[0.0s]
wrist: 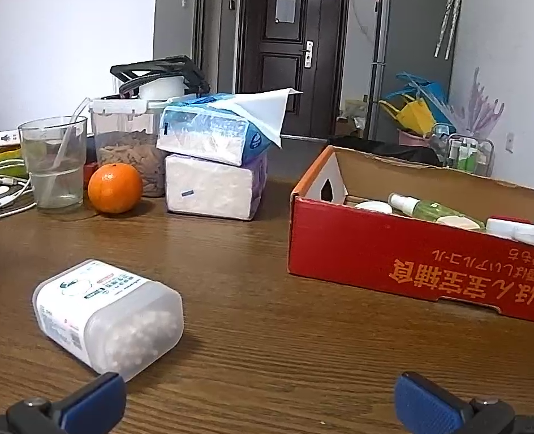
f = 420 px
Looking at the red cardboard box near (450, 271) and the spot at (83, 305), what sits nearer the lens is the spot at (83, 305).
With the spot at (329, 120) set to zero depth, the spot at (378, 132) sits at -1.7 m.
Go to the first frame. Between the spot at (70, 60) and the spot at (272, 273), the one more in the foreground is the spot at (272, 273).
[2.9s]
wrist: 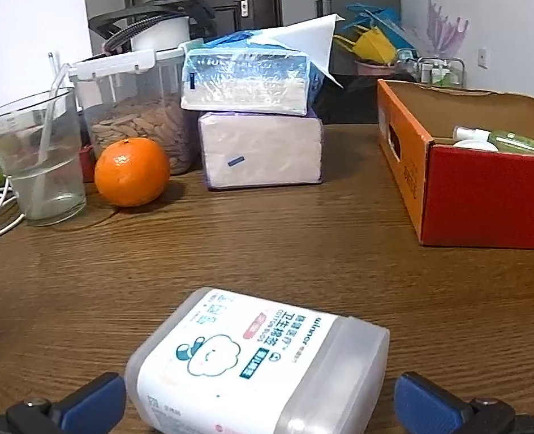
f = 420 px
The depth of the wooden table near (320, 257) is 0.3 m.
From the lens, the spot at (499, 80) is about 1.5 m away.
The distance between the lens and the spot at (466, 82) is 1.8 m.
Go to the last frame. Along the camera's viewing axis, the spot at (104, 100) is 0.4 m out.
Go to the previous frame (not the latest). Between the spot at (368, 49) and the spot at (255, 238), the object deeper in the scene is the spot at (368, 49).
